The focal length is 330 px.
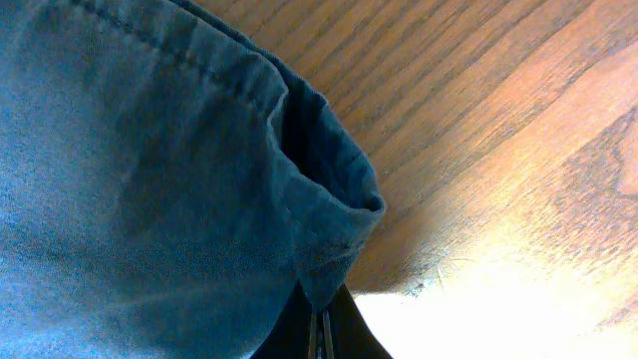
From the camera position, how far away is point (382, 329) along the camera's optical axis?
0.10m

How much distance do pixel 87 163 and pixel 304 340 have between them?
78 mm

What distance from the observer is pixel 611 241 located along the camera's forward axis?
0.10 m

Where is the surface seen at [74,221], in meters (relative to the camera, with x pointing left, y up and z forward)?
(0.071, -0.012, 0.094)

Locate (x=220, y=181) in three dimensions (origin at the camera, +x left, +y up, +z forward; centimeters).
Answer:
(2.8, 0.0, 9.3)

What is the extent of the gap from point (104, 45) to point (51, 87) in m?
0.02

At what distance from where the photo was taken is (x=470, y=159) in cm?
9.3

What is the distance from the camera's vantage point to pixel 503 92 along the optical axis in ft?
0.29

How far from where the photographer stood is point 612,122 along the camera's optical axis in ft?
0.30

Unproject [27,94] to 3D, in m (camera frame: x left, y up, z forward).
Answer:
(0.078, 0.023, 0.086)

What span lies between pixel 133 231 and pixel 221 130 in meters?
0.04

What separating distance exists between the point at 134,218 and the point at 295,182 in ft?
0.16

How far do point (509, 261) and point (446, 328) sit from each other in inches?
1.11

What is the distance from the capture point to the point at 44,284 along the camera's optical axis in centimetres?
9.8

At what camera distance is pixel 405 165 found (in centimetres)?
9.3

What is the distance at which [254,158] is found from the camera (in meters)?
0.09

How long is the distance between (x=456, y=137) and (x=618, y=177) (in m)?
0.05

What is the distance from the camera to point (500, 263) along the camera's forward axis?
98mm
